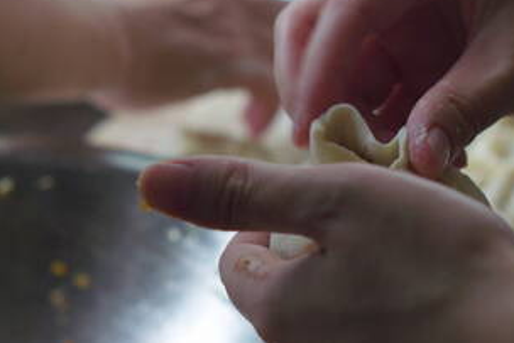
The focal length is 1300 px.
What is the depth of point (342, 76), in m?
0.452
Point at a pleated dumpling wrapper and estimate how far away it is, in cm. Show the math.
Position in the image: (362, 149)
Edges: (271, 235), (459, 171)
Span in the image = √((459 - 271)² + (235 - 171)²) = 199 px
True span ≈ 6.0 cm
Depth = focal length · true span / span in the image = 1300 · 6.0 / 199 = 39.2 cm
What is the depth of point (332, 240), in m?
0.318
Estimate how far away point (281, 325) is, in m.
0.330
